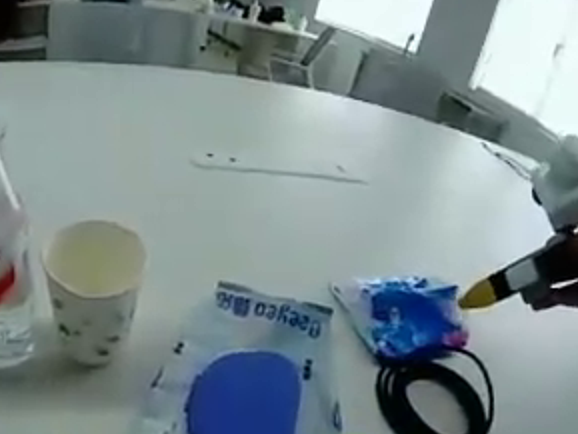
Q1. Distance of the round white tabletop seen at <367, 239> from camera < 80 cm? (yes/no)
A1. Yes

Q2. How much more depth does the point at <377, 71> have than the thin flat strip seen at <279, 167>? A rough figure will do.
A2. 185 cm

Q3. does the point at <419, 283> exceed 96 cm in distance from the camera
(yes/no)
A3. No

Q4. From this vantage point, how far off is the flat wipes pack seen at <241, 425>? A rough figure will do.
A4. 24 cm

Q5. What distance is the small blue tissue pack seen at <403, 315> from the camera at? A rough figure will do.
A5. 39 cm

